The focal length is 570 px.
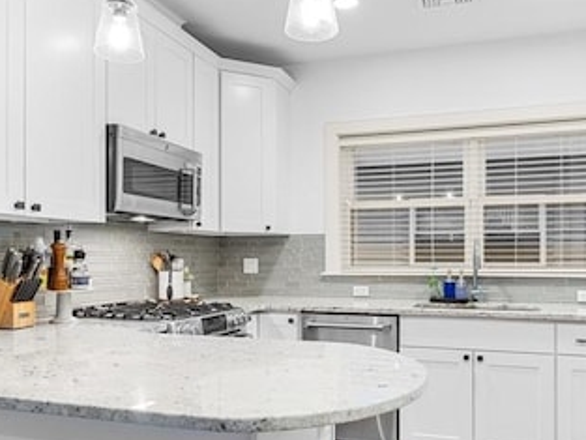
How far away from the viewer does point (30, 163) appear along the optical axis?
2.21m

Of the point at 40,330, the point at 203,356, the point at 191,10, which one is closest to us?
the point at 203,356

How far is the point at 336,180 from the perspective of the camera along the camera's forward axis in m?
4.10

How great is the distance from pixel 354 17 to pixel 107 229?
1885 millimetres

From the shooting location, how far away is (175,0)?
331cm

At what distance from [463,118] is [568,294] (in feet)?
4.34

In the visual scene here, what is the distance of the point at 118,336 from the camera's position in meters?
2.16

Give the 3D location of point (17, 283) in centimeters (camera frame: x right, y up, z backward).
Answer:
(-112, -27, -235)

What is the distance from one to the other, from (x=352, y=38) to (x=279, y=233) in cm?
138

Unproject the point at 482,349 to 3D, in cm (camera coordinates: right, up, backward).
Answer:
(106, -72, -307)

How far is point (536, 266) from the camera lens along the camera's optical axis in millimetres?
3600

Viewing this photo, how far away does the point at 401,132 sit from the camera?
3.95 metres

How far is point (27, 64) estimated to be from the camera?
221 cm

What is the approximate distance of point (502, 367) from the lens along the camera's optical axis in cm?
302

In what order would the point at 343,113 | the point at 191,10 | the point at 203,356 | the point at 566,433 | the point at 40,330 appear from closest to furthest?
the point at 203,356 → the point at 40,330 → the point at 566,433 → the point at 191,10 → the point at 343,113

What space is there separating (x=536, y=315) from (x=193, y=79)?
2.35 meters

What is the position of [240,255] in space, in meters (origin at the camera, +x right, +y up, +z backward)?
(-0.39, -0.28, -4.33)

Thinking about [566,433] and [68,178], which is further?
[566,433]

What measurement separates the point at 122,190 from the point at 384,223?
2.00 m

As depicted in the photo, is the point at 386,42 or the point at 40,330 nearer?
the point at 40,330

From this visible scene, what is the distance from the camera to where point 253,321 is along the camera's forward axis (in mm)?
3497

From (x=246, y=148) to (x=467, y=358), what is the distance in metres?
1.94

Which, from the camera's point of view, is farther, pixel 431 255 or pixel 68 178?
pixel 431 255
